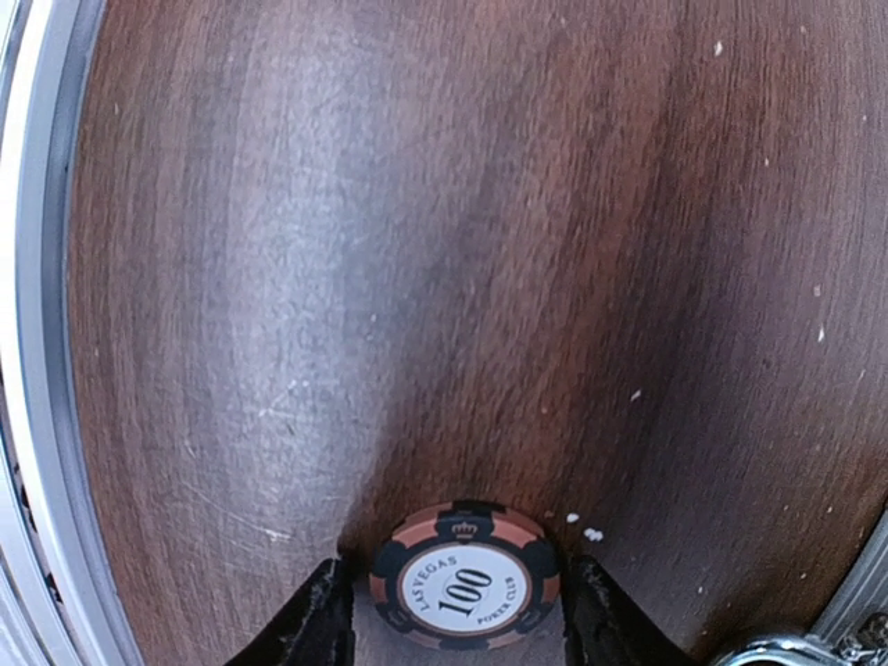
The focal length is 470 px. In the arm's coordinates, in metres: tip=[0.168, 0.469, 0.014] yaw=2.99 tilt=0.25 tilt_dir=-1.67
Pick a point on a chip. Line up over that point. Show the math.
Chip: at (464, 579)
Spot straight below the gripper: (458, 581)
Error right in the picture ≈ 0.001 m
Error up in the picture ≈ 0.004 m
Picture right, in the arm's axes = (cos(yaw), sin(yaw)) = (cos(2.99), sin(2.99)) = (-0.989, 0.151)
Picture up, in the arm's axes = (-sin(yaw), cos(yaw)) = (-0.151, -0.989)
Move = error right · picture right + error up · picture up = 0.001 · (-0.989, 0.151) + 0.004 · (-0.151, -0.989) = (-0.002, -0.004) m
Target = tip + move = (0.168, 0.469) + (-0.002, -0.004) = (0.166, 0.465) m
Distance to move = √((-0.002)² + (-0.004)²) = 0.004 m
Lined up to begin with (within 0.02 m)? 0.004 < 0.02, so yes
